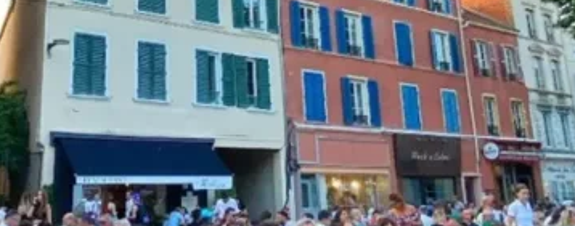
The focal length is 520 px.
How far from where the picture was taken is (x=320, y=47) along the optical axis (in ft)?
63.6

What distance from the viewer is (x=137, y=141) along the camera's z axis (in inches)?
547

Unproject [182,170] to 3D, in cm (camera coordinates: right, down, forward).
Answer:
(-285, 155, 1362)

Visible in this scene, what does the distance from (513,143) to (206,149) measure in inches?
595

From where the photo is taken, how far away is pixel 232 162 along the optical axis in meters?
18.5

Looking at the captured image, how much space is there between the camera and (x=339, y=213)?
9.34 m

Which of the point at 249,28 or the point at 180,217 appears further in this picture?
the point at 249,28

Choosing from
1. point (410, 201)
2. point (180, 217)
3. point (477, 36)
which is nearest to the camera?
point (180, 217)

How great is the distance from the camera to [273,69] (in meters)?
17.8

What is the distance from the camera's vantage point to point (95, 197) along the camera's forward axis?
42.5 ft

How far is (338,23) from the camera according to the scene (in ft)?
66.5

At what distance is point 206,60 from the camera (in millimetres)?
16206

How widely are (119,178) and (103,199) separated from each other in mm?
2468

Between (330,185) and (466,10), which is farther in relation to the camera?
(466,10)

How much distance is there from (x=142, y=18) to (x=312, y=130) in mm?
6827

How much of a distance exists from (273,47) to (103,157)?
7.67 meters

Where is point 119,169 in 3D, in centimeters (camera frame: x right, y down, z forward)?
(-422, 140, 1247)

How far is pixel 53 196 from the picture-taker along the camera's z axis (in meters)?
11.9

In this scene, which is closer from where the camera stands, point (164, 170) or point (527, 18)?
point (164, 170)

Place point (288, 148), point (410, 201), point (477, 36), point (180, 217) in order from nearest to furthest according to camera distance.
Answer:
point (180, 217)
point (288, 148)
point (410, 201)
point (477, 36)

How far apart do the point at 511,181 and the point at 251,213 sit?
12668mm

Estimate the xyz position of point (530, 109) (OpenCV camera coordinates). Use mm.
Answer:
(10809, -45, 26522)

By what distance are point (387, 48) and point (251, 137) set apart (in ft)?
25.5
